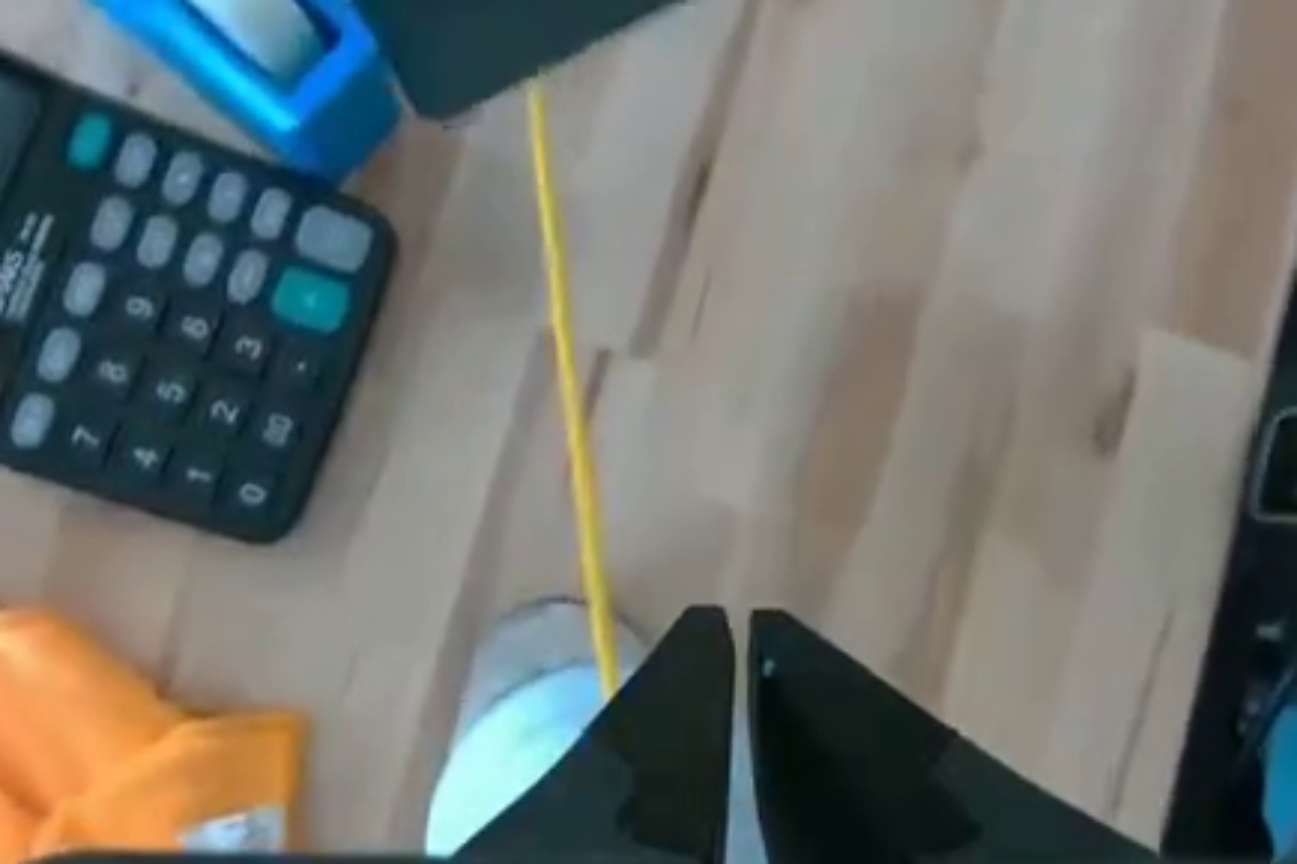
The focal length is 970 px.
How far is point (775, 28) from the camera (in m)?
0.363
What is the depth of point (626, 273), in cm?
34.9
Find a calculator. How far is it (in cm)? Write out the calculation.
Location: (91, 288)
Edge pixels: (27, 469), (151, 120)
Apparent span = √((151 − 27)² + (469 − 120)²) = 370 px
Physical span ≈ 11.6 cm
Depth = focal length × physical span / apparent span = 970 × 11.6 / 370 = 30.4 cm
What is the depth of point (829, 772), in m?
0.070
